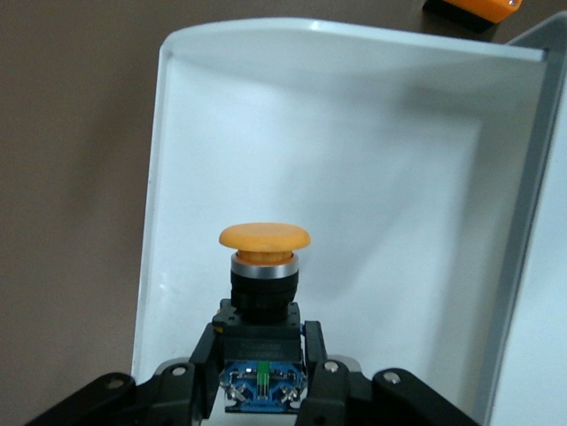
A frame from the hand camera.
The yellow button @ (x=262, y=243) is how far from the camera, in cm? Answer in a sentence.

Seen from the camera, the yellow button @ (x=262, y=243) lies at a depth of 14.3 cm.

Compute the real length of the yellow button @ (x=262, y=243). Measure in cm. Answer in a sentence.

End to end, the yellow button @ (x=262, y=243) spans about 3.9 cm.

